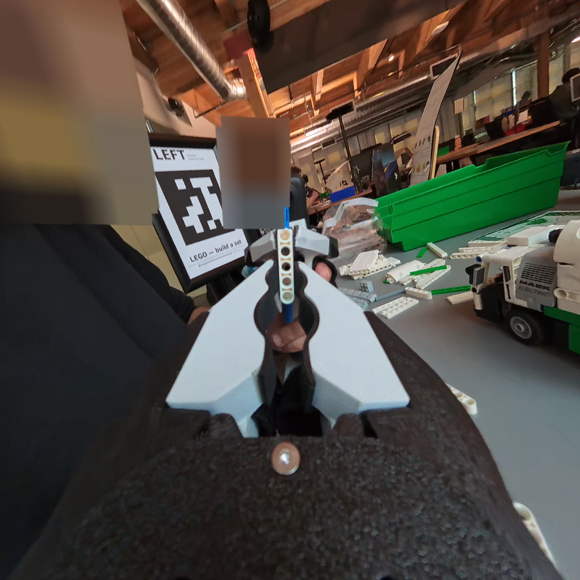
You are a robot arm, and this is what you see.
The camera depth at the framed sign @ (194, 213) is 53 cm.
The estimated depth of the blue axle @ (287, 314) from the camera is 15 cm.
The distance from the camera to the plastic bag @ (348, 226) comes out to 54 cm.
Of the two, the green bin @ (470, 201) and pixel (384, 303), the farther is the green bin @ (470, 201).
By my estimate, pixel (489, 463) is 5 cm from the camera.
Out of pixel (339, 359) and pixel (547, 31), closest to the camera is pixel (339, 359).
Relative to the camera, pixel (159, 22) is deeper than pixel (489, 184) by 164 cm.
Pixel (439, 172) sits 377 cm from the camera.
